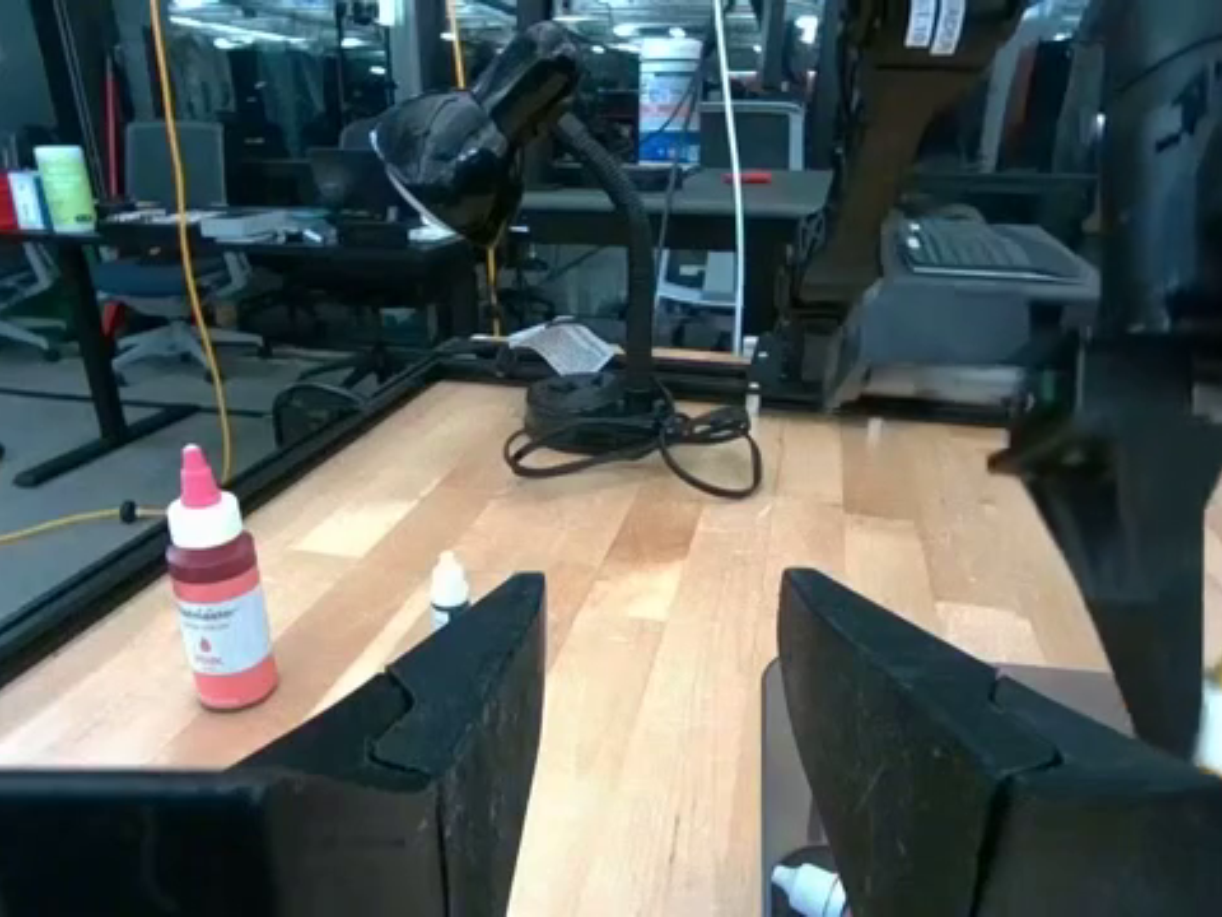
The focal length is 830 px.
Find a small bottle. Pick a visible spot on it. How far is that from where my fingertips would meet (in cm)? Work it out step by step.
Where the fingertips would meet: pixel (672, 611), depth ~ 11.0 cm
Small bottle: pixel (212, 569), depth ~ 34.0 cm
Forward = object depth - fingertip depth = 34.0 - 11.0 = 23.0 cm
Right of the fingertips ~ -16.9 cm
Down from the fingertips ~ 2.3 cm
Straight-line distance = sqrt(forward**2 + right**2 + down**2) = sqrt(23.0**2 + (-16.9)**2 + 2.3**2) = 28.6 cm
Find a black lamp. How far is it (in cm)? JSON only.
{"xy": [454, 136], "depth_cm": 60.9}
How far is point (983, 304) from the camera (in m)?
0.176
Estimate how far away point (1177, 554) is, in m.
0.176
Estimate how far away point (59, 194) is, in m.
2.181
